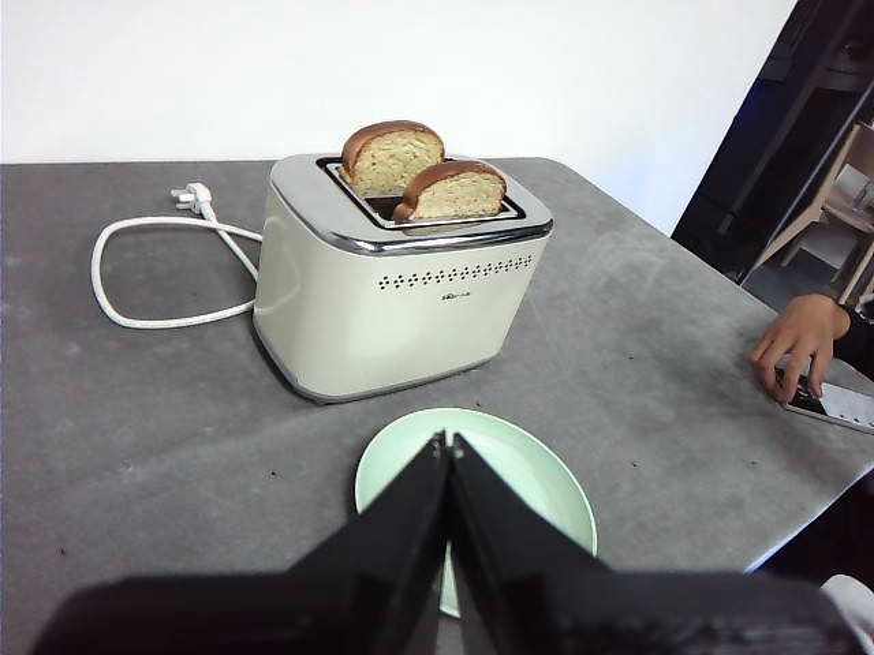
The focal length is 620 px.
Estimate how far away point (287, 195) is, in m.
0.490
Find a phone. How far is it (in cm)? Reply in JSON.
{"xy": [848, 408], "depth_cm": 80.9}
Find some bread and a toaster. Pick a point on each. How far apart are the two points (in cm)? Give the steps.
Bread: at (387, 153), depth ≈ 53.5 cm
Toaster: at (374, 303), depth ≈ 49.0 cm
Offset across the image ≈ 13.1 cm
Depth offset = 53.5 − 49.0 = 4.5 cm
Distance = √(offset across the image² + depth offset²) = √(13.1² + 4.5²) = 13.9 cm
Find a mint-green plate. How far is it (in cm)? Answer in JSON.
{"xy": [529, 467], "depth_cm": 55.4}
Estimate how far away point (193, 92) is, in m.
0.798
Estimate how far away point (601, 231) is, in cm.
104.9
